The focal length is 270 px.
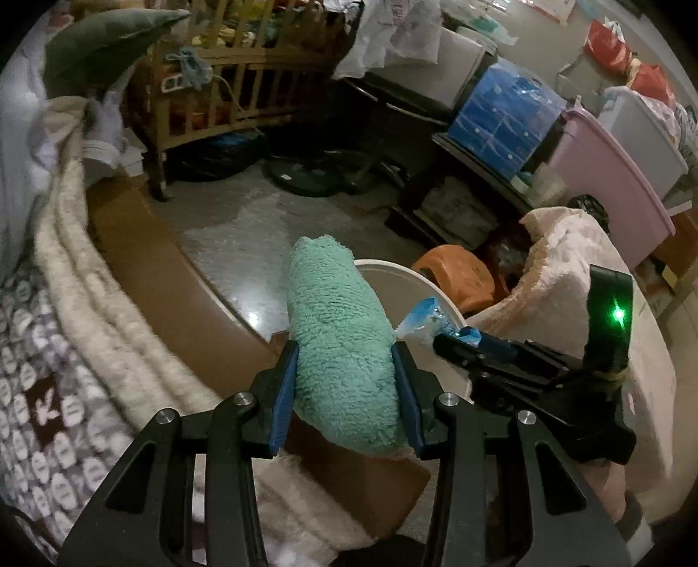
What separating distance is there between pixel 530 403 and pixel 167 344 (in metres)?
0.233

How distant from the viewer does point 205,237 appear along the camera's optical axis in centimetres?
77.1

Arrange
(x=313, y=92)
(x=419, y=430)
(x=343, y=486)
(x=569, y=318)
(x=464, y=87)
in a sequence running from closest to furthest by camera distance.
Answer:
1. (x=419, y=430)
2. (x=343, y=486)
3. (x=569, y=318)
4. (x=464, y=87)
5. (x=313, y=92)

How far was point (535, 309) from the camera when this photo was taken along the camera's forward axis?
15.92 inches

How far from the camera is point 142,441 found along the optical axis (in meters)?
0.050

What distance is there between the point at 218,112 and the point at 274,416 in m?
1.030

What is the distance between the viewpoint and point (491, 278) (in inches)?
31.28

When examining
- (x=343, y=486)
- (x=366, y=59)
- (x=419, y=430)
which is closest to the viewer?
(x=419, y=430)

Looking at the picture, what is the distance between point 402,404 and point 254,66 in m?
1.049

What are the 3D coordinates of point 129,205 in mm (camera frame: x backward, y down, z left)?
(-217, -89, 239)

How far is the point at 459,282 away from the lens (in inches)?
28.63

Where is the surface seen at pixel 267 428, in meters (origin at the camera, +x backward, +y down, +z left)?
(-0.067, 0.041, 0.022)

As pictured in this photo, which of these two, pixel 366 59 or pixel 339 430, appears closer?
pixel 339 430

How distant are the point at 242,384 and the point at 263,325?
21.30 inches

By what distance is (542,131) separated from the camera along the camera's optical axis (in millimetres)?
555

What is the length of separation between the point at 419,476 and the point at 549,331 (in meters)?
0.432

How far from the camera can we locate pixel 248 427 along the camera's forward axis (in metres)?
0.066

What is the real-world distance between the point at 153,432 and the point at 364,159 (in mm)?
1324

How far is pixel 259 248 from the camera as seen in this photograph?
819 mm

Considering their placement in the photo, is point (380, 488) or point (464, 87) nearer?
point (380, 488)

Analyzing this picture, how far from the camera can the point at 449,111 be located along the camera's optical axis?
80.2 cm

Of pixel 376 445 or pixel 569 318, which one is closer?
pixel 376 445

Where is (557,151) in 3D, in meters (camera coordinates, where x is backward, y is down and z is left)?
(-0.646, -0.476, -0.759)
